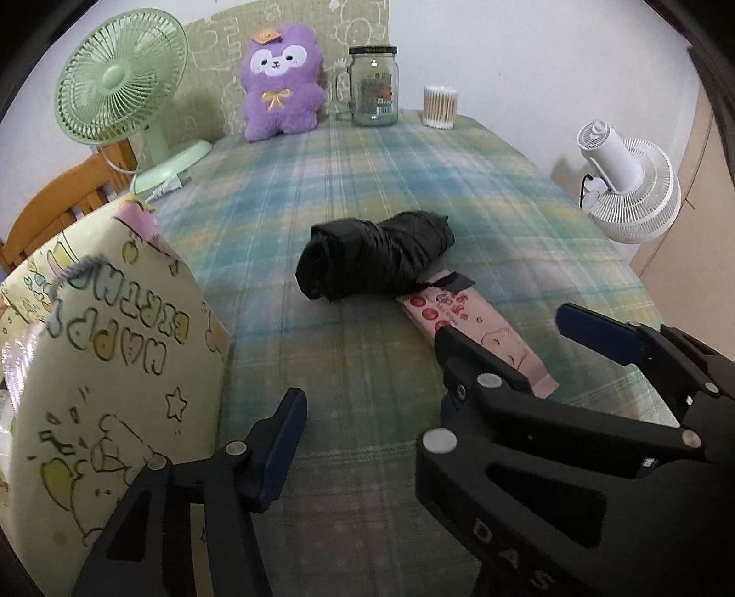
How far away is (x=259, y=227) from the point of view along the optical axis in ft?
0.685

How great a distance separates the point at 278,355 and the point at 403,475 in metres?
0.085

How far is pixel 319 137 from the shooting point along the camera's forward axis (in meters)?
0.339

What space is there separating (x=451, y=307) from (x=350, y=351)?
0.057 metres

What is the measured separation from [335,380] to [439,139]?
0.363 m

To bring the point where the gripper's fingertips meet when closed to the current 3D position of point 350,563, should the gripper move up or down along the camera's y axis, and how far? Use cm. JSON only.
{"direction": "down", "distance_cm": 6.3}

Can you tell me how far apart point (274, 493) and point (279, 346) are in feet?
0.294

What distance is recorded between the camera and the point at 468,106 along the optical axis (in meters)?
0.427

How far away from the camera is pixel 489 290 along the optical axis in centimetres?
16.3

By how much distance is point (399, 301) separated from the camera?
15.4cm

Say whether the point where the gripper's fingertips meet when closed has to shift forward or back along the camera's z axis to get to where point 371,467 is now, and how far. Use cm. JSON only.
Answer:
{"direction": "back", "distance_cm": 2.2}

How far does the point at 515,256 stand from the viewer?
182mm

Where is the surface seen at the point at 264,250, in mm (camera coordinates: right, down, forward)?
(-77, -51, 191)

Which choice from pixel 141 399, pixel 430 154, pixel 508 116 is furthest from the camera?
pixel 508 116

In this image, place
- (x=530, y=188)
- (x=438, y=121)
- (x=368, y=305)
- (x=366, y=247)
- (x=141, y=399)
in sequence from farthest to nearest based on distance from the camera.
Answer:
1. (x=438, y=121)
2. (x=530, y=188)
3. (x=368, y=305)
4. (x=366, y=247)
5. (x=141, y=399)

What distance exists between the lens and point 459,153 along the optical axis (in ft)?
0.980

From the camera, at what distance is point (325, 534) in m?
0.091

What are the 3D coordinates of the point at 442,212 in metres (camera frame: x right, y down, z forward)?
(0.058, -0.088, 0.212)

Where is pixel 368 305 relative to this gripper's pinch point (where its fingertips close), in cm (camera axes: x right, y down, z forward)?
(-0.1, -4.4, 2.8)

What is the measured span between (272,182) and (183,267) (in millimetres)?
205

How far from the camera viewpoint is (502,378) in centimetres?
7.4

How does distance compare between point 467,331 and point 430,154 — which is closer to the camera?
point 467,331

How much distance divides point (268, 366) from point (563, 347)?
6.53 inches

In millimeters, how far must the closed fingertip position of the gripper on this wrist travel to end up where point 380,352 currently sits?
22

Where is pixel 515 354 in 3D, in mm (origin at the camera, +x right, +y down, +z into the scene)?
(71, 16, 126)

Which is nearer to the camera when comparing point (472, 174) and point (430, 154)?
point (472, 174)

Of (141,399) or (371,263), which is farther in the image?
(371,263)
